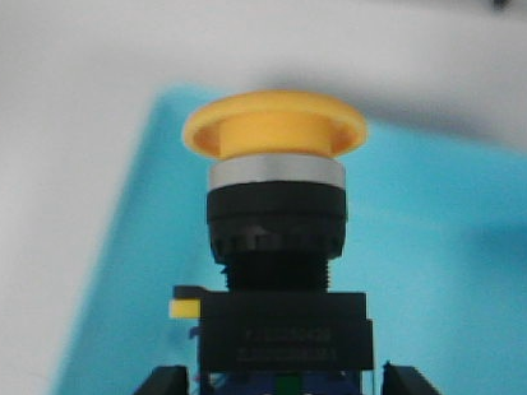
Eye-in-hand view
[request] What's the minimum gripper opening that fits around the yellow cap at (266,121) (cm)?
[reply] About 1.1 cm.
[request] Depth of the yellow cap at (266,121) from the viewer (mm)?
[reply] 121 mm from the camera.
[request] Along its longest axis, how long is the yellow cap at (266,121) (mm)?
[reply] Looks like 36 mm.
